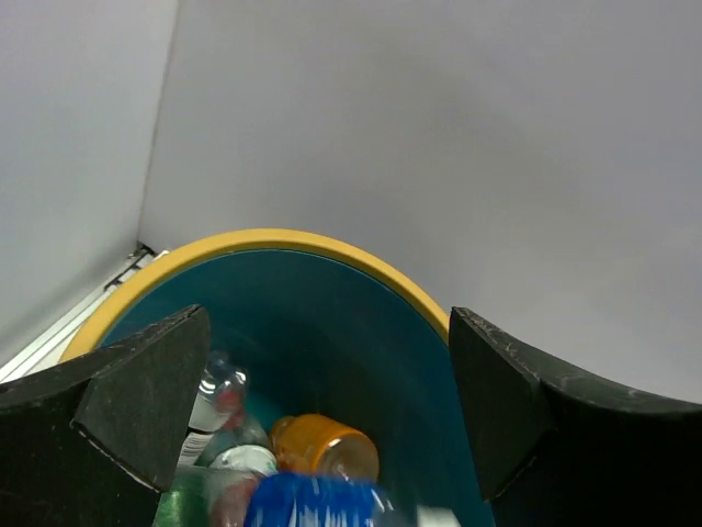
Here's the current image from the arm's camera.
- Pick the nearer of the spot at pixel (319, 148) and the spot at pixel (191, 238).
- the spot at pixel (319, 148)
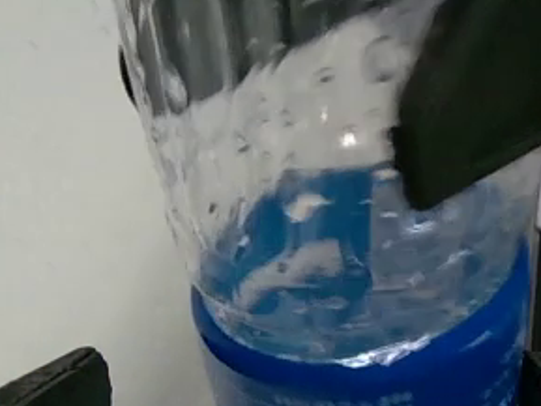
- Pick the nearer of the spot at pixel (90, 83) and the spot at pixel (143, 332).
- the spot at pixel (143, 332)
